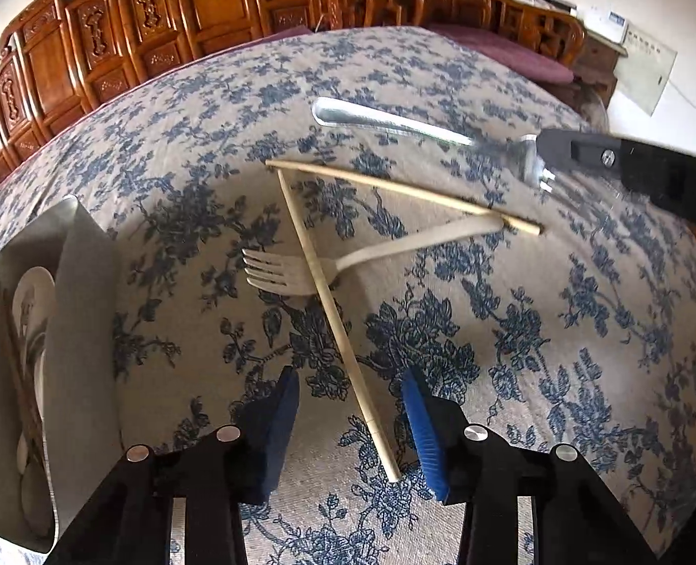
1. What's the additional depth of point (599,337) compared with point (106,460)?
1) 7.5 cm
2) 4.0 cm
2)
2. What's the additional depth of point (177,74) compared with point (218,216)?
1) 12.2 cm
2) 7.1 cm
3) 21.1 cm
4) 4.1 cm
3)
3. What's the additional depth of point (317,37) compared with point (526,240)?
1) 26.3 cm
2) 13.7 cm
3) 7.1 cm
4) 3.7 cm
1)
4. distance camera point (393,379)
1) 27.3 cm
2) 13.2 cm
2)
